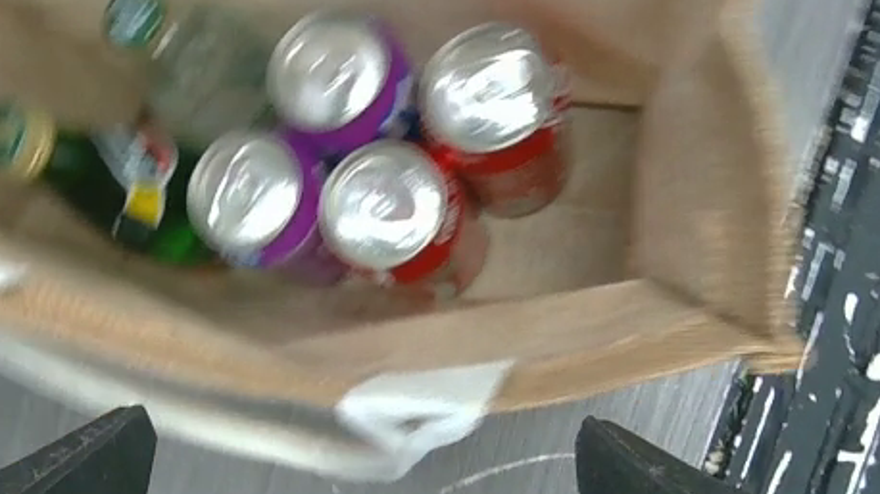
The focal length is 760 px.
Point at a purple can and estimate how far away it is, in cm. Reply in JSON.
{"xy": [254, 185], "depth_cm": 34.3}
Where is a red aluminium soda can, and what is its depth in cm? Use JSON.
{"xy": [494, 97], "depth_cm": 31.1}
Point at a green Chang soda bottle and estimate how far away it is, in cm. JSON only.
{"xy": [123, 175], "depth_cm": 34.4}
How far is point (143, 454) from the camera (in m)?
0.146
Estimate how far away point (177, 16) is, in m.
0.311
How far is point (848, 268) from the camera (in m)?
0.378
